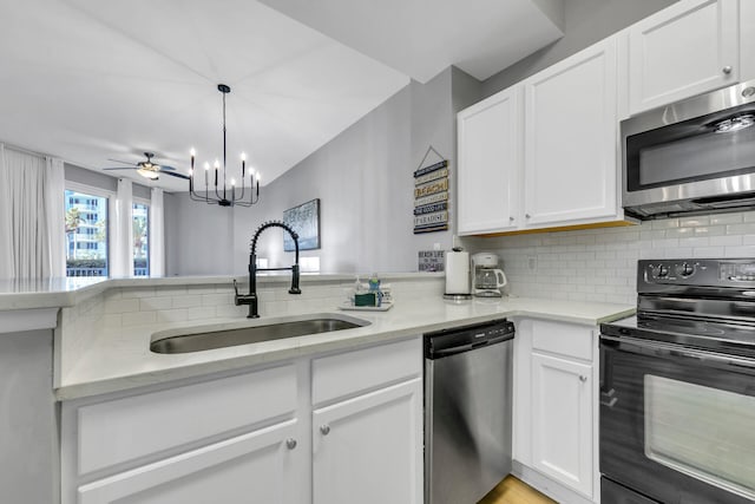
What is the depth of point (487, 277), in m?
2.121
